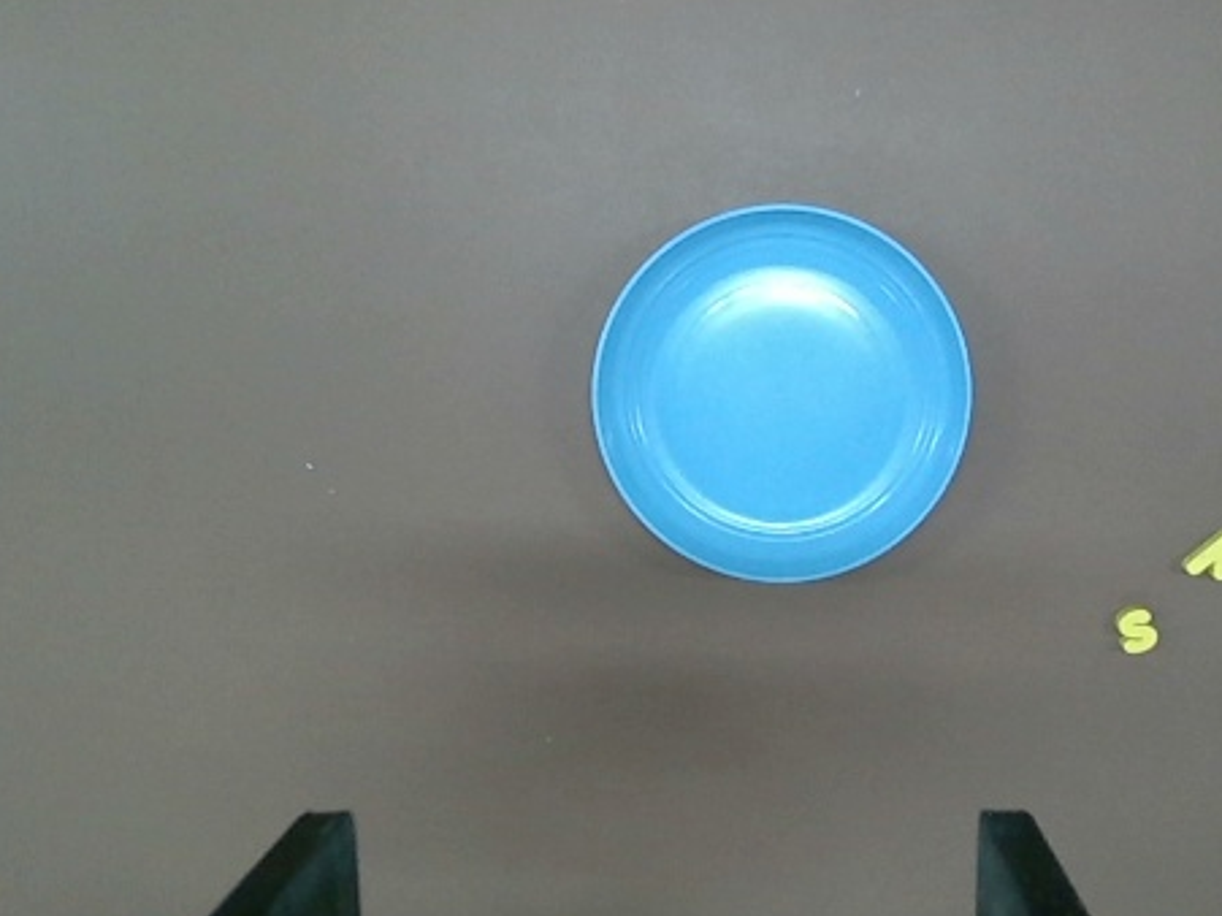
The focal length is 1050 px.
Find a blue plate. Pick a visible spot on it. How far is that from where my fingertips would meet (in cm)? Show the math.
Where the fingertips would meet: at (671, 834), depth ≈ 16.4 cm
Blue plate: at (778, 391), depth ≈ 56.5 cm
Ahead = object depth - fingertip depth = 56.5 - 16.4 = 40.1 cm
Right of the fingertips ≈ 3.3 cm
Down from the fingertips ≈ -8.7 cm
Straight-line distance = √(ahead² + right² + down²) = √(40.1² + 3.3² + (-8.7)²) = 41.2 cm
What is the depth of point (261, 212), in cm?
56.1
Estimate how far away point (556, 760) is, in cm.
59.4
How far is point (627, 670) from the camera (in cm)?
58.9
